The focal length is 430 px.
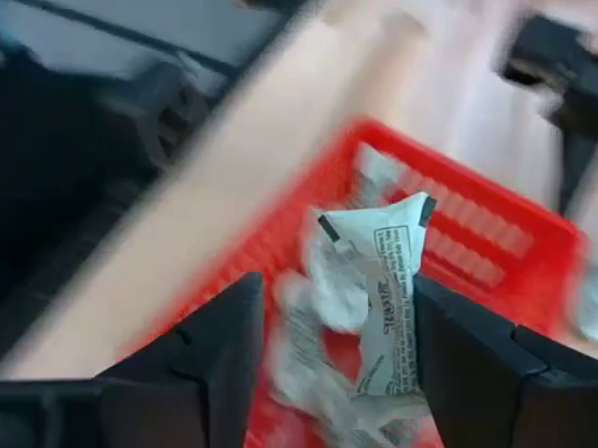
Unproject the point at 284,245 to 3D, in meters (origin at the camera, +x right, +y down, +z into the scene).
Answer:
(-0.006, 0.009, 0.190)

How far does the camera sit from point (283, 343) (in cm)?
18.5

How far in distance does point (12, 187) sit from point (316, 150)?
171mm

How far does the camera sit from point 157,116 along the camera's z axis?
0.212 meters

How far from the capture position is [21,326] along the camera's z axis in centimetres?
18.9

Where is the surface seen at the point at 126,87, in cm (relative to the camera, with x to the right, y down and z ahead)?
(-8.2, -6.5, 20.5)

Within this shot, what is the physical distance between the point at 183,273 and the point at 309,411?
8.8 centimetres

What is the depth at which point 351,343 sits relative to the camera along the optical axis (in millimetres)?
194

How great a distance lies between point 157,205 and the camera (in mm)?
232

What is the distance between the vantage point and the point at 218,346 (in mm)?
68

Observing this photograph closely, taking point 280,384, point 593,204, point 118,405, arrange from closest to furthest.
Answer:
point 118,405
point 280,384
point 593,204

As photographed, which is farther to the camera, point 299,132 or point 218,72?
point 218,72

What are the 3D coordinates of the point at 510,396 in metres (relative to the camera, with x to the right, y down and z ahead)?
(0.032, 0.026, 0.064)

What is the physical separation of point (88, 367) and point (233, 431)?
135 millimetres

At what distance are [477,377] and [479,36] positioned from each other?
0.357m

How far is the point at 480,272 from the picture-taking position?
0.691ft

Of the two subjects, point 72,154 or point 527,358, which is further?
point 72,154

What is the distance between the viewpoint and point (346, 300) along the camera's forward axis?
0.612ft

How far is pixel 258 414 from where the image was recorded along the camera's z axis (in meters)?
0.175

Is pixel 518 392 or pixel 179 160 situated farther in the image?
pixel 179 160

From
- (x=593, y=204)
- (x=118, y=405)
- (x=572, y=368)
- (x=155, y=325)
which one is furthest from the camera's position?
(x=593, y=204)

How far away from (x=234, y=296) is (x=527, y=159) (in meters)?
0.254

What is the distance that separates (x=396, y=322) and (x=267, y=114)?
0.203 meters
